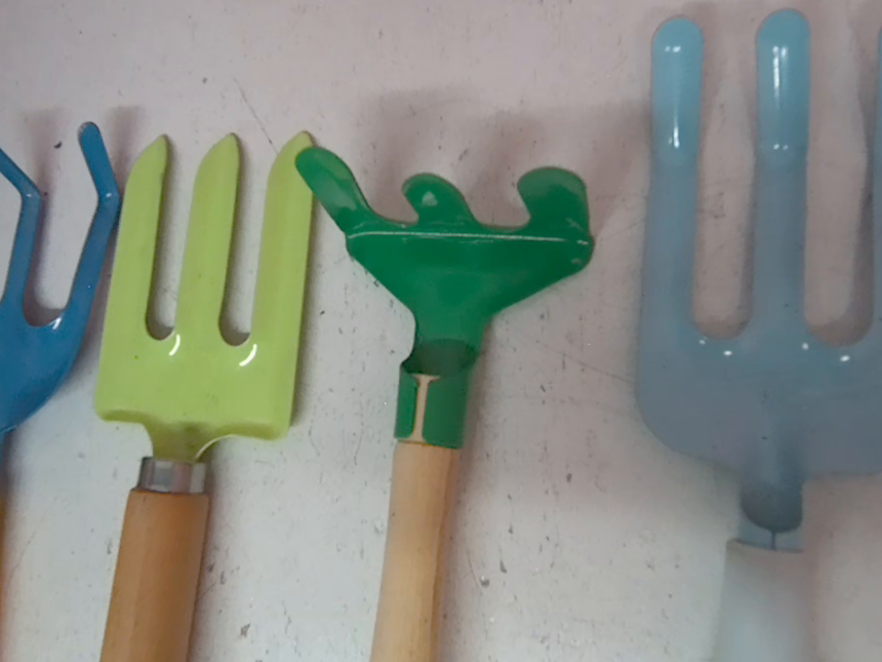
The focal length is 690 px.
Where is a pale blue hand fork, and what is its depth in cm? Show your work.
Pixel: (792, 407)
Opposite edges: (780, 548), (793, 11)
Size in the image = √((793 - 780)² + (548 - 11)²) = 537 px
Physical size ≈ 11.7 cm
Depth = focal length · physical size / size in the image = 690 · 11.7 / 537 = 15.0 cm
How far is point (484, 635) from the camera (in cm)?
18.6
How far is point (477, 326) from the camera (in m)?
0.190
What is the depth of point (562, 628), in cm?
18.1
